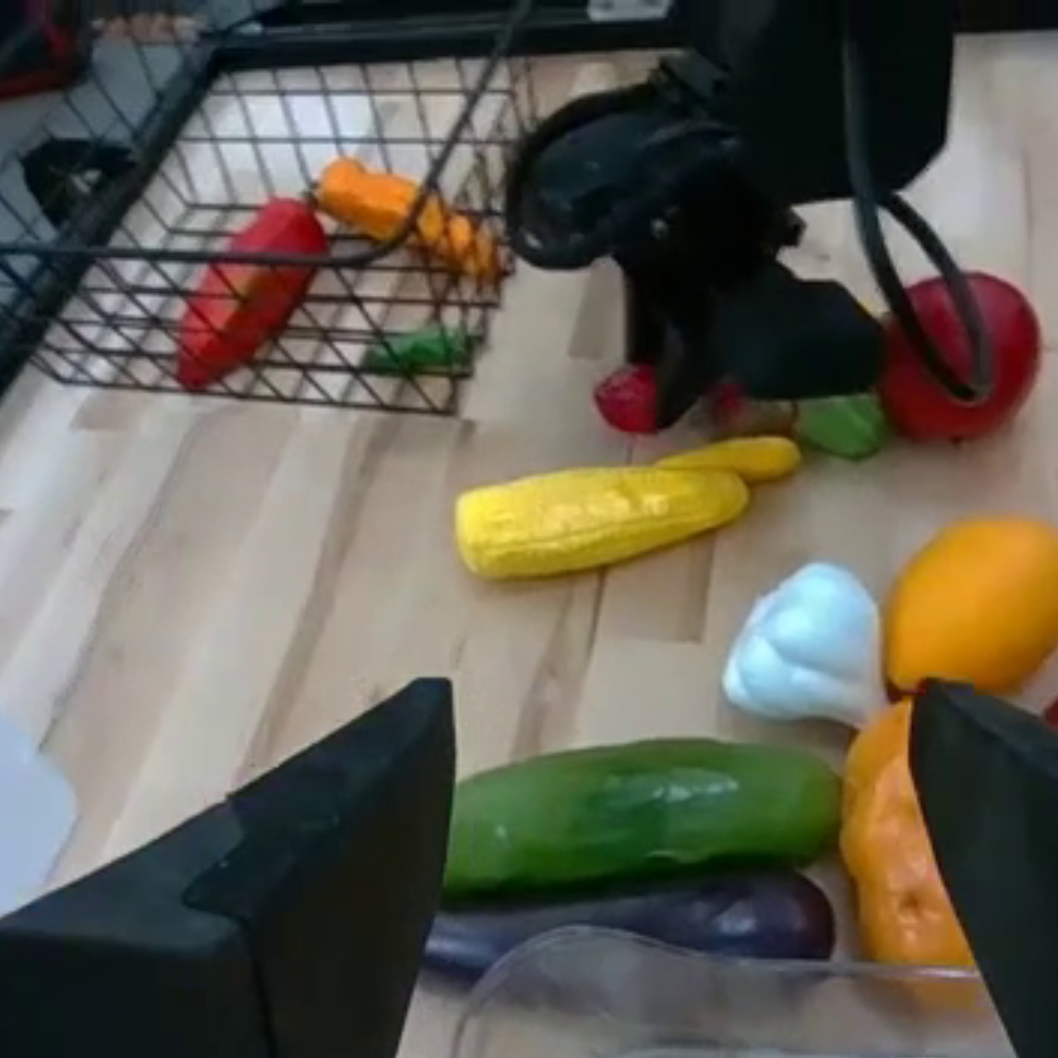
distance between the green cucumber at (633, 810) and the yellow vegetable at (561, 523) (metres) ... 0.12
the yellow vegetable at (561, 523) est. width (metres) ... 0.04
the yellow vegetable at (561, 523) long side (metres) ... 0.12
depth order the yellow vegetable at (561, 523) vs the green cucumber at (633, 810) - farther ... yellow vegetable
